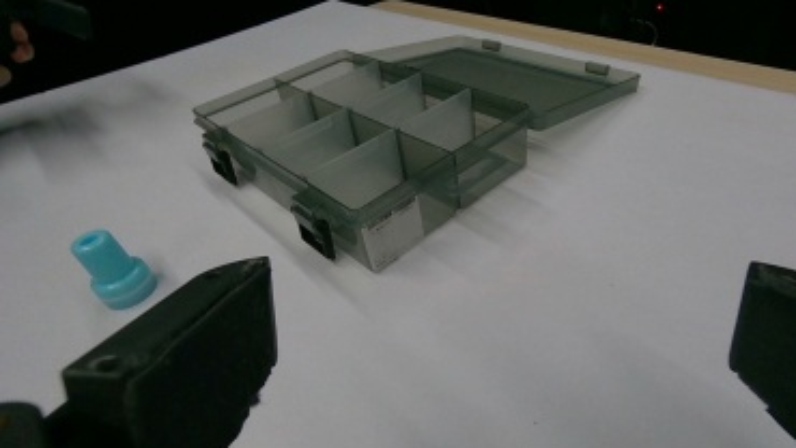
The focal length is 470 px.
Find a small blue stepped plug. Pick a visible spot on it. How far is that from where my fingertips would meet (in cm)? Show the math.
Where the fingertips would meet: at (492, 264), depth ~ 11.2 cm
Small blue stepped plug: at (110, 268), depth ~ 23.0 cm
Forward = object depth - fingertip depth = 23.0 - 11.2 = 11.8 cm
Right of the fingertips ~ -18.0 cm
Down from the fingertips ~ 0.9 cm
Distance = sqrt(forward**2 + right**2 + down**2) = sqrt(11.8**2 + (-18.0)**2 + 0.9**2) = 21.5 cm
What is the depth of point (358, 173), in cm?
26.4
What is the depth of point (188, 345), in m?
0.062
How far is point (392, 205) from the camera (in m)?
0.224
